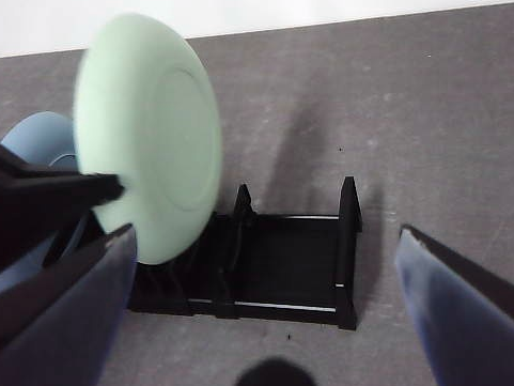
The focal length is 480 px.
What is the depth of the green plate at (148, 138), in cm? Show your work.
Physical size ≈ 19.8 cm
Opposite edges: (132, 13), (163, 262)
Size in the image = sqrt((163 - 132)^2 + (262 - 13)^2) = 251 px
Depth = focal length * physical size / size in the image = 480 * 19.8 / 251 = 37.9 cm
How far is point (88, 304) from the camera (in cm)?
9.9
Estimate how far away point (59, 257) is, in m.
0.511
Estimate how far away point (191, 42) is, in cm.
87.4
